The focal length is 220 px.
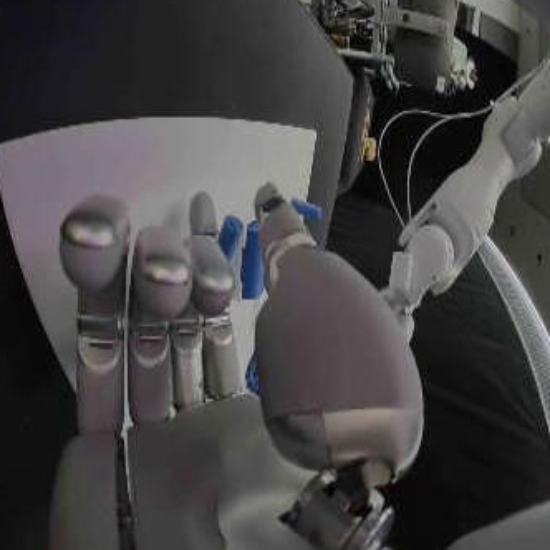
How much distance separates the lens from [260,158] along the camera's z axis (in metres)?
0.200

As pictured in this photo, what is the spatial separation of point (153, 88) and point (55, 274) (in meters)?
0.091

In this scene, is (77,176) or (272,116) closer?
(77,176)

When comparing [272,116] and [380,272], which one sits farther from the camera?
[380,272]

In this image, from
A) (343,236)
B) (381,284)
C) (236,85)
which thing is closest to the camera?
(236,85)

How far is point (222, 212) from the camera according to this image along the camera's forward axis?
17.2 cm

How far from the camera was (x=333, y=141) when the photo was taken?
1.573 feet

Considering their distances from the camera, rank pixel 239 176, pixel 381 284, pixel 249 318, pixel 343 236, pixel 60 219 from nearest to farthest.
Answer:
pixel 60 219
pixel 239 176
pixel 249 318
pixel 381 284
pixel 343 236

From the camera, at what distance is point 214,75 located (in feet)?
0.407

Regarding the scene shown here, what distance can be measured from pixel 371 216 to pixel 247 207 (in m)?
2.491

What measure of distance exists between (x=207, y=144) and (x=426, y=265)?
14.17 inches

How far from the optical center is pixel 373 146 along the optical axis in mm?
1898

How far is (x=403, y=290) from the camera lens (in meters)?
0.348

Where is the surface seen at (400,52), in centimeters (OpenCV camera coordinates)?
(73.9, -96.3, 90.9)

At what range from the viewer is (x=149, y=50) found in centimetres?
7.9

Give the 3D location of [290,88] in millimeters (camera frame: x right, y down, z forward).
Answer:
(24, -170, 223)

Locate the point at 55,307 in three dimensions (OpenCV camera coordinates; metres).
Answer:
(-0.103, 0.013, 0.072)

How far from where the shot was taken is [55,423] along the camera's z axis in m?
0.080

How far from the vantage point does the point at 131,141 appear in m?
0.088

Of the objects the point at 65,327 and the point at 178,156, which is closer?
the point at 65,327

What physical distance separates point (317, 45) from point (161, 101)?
27.1 centimetres

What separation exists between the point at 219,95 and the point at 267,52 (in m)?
0.076

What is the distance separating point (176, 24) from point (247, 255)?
147mm
